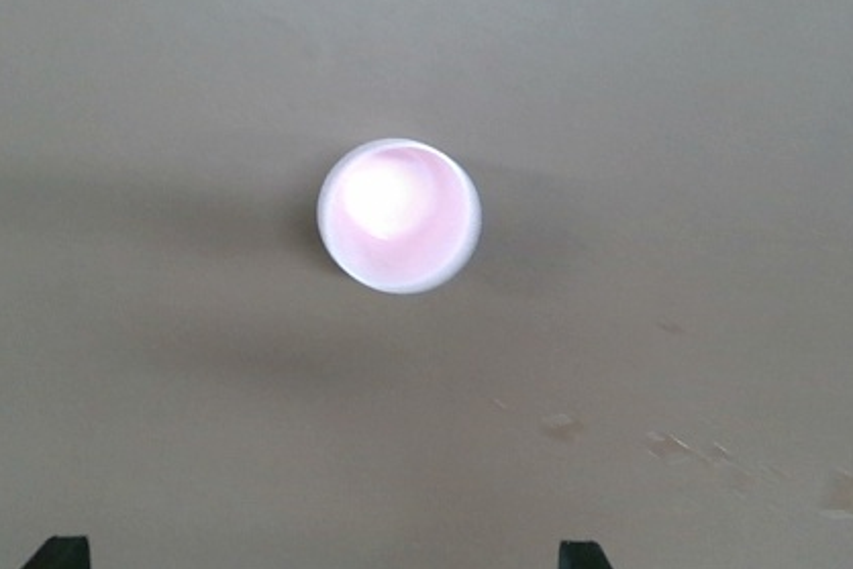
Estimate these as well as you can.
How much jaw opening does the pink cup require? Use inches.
3.3 in
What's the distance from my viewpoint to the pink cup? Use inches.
17.5 in
